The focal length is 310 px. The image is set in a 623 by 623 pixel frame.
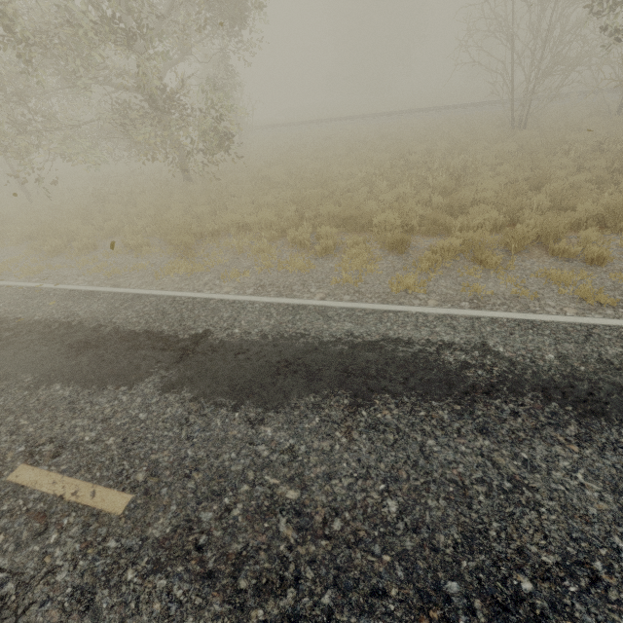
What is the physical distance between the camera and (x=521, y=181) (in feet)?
30.8

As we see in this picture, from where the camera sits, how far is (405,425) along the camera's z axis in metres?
3.27

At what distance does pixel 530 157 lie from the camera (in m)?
11.2

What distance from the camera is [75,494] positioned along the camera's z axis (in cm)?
303

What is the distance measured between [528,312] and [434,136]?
56.3 feet

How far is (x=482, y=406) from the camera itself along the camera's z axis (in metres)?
3.38

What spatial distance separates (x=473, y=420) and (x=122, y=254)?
936cm

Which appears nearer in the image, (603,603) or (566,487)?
(603,603)

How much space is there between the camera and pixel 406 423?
3.29m

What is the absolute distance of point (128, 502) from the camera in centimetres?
292

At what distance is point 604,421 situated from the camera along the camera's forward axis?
3.10 m

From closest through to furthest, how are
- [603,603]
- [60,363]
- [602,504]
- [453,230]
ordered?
[603,603], [602,504], [60,363], [453,230]

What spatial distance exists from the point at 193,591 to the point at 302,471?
117 centimetres

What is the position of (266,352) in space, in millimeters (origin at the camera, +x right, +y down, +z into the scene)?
(-649, 594, 4469)

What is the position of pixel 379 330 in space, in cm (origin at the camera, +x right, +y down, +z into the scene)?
(101, 28, 465)

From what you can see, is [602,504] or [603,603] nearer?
[603,603]

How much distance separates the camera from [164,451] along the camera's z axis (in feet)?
10.9

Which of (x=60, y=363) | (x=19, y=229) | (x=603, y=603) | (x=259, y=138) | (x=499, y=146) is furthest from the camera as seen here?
(x=259, y=138)

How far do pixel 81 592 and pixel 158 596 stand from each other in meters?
0.63

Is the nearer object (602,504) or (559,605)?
(559,605)

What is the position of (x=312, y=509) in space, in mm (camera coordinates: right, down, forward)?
(13, 1720, 2705)

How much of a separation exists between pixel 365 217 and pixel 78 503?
26.5 feet
